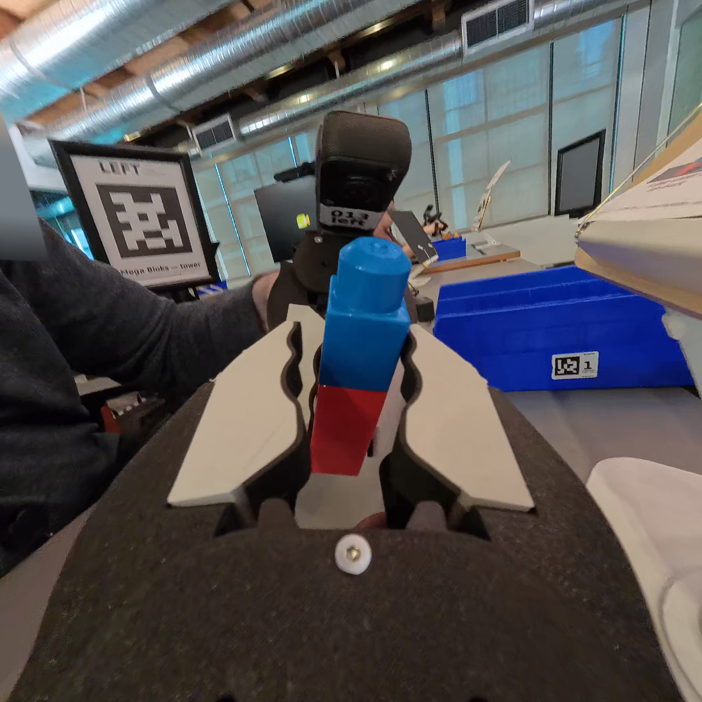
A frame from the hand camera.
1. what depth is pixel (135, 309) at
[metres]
roughly 0.366 metres
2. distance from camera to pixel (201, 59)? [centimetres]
roughly 279.5 centimetres
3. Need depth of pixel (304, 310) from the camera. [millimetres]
roughly 190 millimetres
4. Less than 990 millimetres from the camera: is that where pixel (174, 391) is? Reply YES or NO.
YES
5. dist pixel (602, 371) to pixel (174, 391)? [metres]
roughly 0.515 metres
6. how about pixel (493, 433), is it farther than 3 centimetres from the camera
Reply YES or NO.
YES
